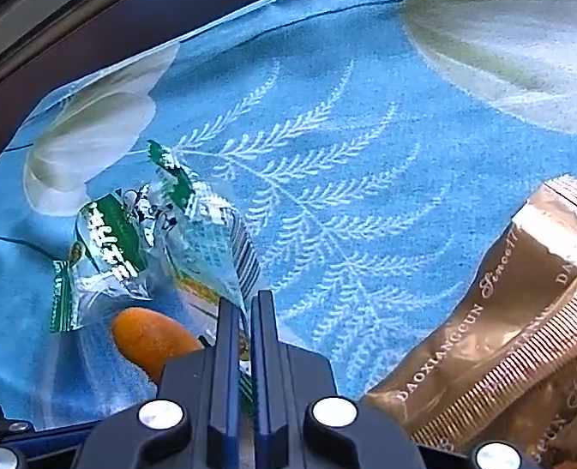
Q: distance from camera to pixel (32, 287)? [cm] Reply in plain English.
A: Pixel (32, 287) sits about 26.3 cm away.
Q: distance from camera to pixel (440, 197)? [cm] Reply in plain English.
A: Pixel (440, 197) sits about 16.7 cm away.
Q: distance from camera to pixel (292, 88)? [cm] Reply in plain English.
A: Pixel (292, 88) sits about 24.9 cm away.
